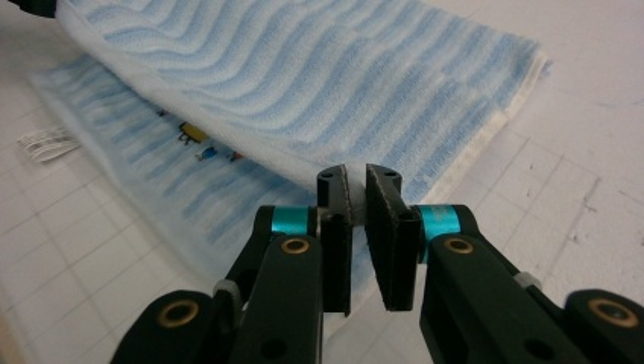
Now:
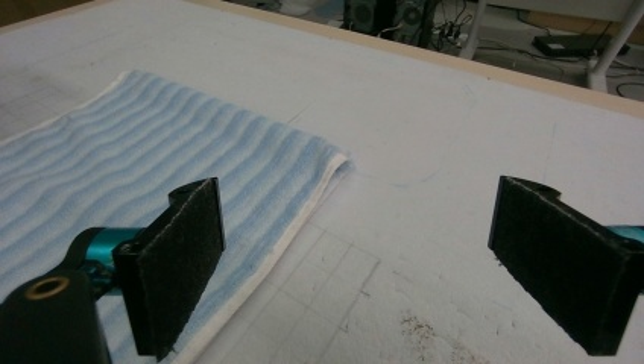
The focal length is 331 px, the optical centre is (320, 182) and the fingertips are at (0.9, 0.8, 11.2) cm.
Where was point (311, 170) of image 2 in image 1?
[510, 66]
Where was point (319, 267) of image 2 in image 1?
[530, 174]
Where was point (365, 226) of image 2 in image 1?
[575, 140]
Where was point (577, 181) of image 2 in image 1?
out of view
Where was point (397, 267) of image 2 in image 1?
[622, 187]
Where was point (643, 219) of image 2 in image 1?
out of view
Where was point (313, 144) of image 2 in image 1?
[507, 41]
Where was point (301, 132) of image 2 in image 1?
[490, 28]
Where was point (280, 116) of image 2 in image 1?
[456, 10]
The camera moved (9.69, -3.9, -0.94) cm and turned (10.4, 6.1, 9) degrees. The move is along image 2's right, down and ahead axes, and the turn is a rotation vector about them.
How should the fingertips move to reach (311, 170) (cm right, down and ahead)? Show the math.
Match in image 1: (510, 66)
Lens distortion: small
Without the rotation = (510, 66) rotated by (-10.4, -6.1, -9) degrees = (444, 111)
Parallax in x = 444 - 311 = 133 px
Pixels from centre = 444 - 320 = 124 px
Depth = (focal length * move right - pixels from centre * move ahead) / parallax = (331 * 9.69 - 124 * (-0.94)) / 133 = (3207.39 - (-116.56)) / 133 = 3323.95 / 133 = 25.0 cm
Right of the camera = (x - centre x) * depth / focal length = (311 - 320) * 25.0 / 331 = -0.7 cm
Down from the camera = (y - centre y) * depth / focal length = (170 - 182) * 25.0 / 331 = -0.9 cm
Offset = (right, down, depth) - fingertips = (-0.7, -0.9, 25.0) - (0.9, 0.8, 11.2) = (-1.6, -1.7, 13.8) cm
If I closed now, would that point be between the fingertips? no
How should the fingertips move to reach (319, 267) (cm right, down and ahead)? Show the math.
Match in image 1: (530, 174)
Lens distortion: small
Without the rotation = (530, 174) rotated by (-10.4, -6.1, -9) degrees = (485, 204)
Parallax in x = 485 - 319 = 166 px
Pixels from centre = 485 - 320 = 165 px
Depth = (focal length * move right - pixels from centre * move ahead) / parallax = (331 * 9.69 - 165 * (-0.94)) / 166 = (3207.39 - (-155.1)) / 166 = 3362.49 / 166 = 20.3 cm
Right of the camera = (x - centre x) * depth / focal length = (319 - 320) * 20.3 / 331 = -0.1 cm
Down from the camera = (y - centre y) * depth / focal length = (267 - 182) * 20.3 / 331 = 5.2 cm
Offset = (right, down, depth) - fingertips = (-0.1, 5.2, 20.3) - (0.9, 0.8, 11.2) = (-1.0, 4.4, 9.1) cm
If I closed now, would that point be between the fingertips? no
